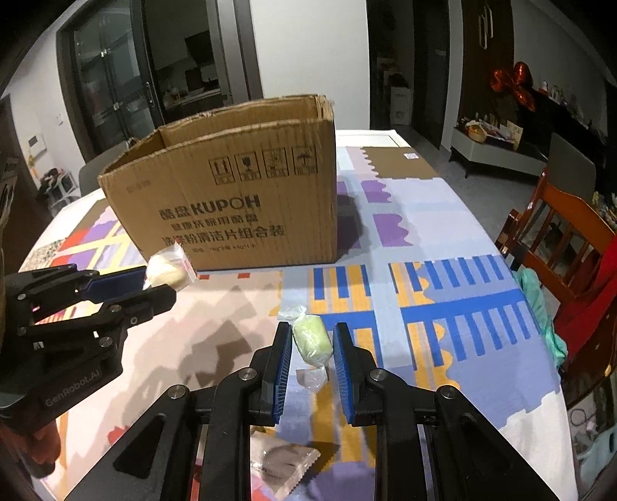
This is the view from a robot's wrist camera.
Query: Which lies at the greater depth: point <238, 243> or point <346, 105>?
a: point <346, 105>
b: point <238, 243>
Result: a: point <346, 105>
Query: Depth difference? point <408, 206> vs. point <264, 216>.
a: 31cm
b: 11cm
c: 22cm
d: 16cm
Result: b: 11cm
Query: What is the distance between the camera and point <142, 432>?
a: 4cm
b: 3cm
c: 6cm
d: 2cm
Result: a: 4cm
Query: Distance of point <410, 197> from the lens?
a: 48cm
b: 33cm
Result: b: 33cm
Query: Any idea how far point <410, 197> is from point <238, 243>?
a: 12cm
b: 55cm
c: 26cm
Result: c: 26cm
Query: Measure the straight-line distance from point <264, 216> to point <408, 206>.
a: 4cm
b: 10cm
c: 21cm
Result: c: 21cm
